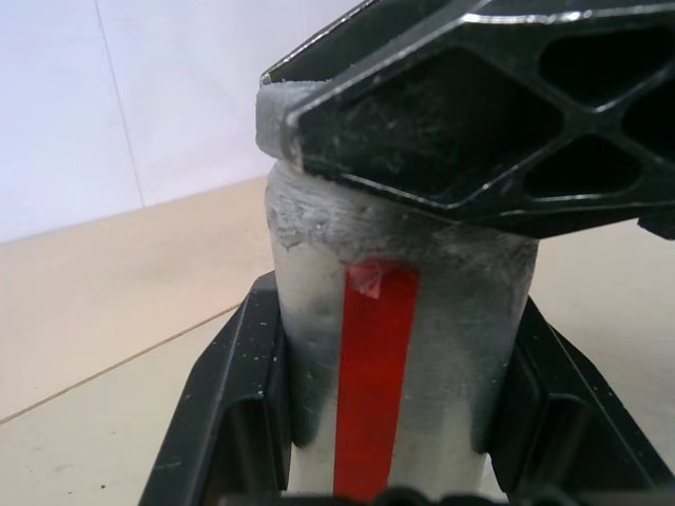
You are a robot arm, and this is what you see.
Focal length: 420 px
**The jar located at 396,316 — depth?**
0.057 meters.

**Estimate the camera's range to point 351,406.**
0.062 meters.

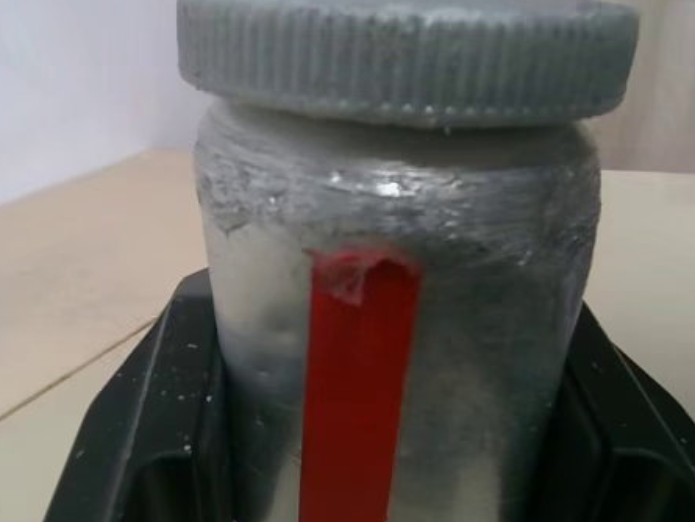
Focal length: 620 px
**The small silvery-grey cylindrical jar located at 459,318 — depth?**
0.058 meters.

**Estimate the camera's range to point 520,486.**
0.071 meters.

